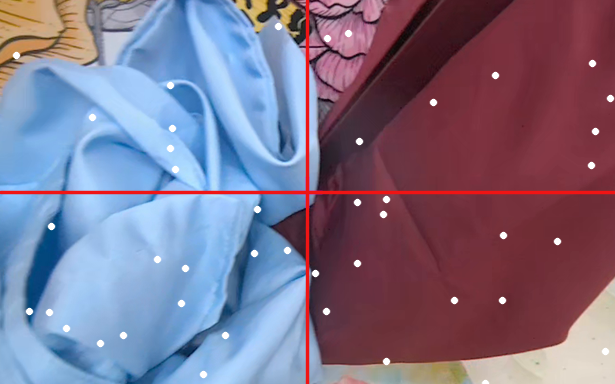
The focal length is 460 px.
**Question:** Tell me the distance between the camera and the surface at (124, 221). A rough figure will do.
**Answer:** roughly 17 cm

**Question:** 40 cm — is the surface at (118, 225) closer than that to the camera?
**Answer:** yep

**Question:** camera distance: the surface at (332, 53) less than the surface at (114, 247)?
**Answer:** nope

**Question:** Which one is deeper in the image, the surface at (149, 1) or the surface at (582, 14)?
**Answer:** the surface at (149, 1)

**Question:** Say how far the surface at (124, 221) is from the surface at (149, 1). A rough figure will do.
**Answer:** roughly 29 cm

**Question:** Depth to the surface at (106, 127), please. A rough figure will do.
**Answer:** roughly 19 cm

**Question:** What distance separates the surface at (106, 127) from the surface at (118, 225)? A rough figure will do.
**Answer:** roughly 4 cm

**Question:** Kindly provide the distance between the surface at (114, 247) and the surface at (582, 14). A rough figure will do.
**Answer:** roughly 18 cm

